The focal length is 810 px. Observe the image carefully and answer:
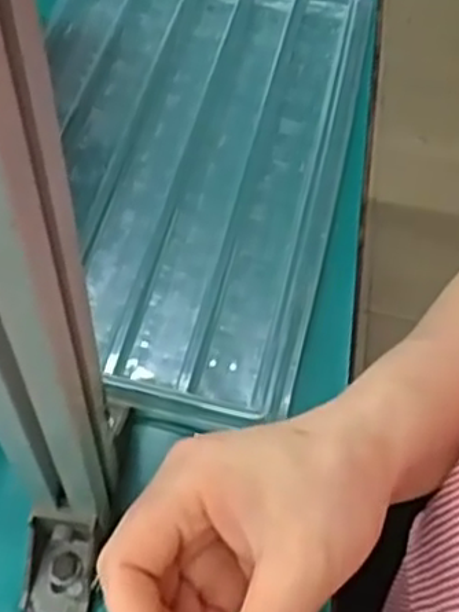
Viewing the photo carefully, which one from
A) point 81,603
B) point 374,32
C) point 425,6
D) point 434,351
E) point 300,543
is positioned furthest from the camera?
point 425,6

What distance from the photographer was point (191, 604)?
0.950 ft

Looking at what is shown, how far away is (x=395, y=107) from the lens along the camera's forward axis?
1.46 metres

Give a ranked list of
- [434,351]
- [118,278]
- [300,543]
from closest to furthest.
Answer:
1. [300,543]
2. [434,351]
3. [118,278]

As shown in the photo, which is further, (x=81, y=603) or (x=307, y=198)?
(x=307, y=198)

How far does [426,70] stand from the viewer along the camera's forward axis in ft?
5.33

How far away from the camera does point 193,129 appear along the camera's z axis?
0.49m

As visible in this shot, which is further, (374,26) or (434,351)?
(374,26)

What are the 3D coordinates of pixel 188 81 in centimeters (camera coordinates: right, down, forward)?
(-2.6, -14.3, 50.6)

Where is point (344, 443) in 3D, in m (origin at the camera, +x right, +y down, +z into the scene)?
(0.039, 0.045, 0.288)

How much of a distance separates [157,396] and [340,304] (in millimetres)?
115

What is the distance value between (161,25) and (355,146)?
0.17 meters

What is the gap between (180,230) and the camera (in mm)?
458

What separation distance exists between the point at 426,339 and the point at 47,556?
0.616 ft

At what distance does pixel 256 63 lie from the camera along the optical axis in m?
0.52

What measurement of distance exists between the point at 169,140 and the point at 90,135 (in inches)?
1.90

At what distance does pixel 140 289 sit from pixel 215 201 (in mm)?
68

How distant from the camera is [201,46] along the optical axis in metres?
0.53

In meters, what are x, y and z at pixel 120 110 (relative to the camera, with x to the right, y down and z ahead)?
(-0.068, -0.120, 0.489)

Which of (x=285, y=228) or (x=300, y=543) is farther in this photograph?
(x=285, y=228)

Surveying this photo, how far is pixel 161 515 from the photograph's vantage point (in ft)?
0.88

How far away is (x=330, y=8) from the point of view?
546mm

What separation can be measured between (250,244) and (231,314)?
43 mm
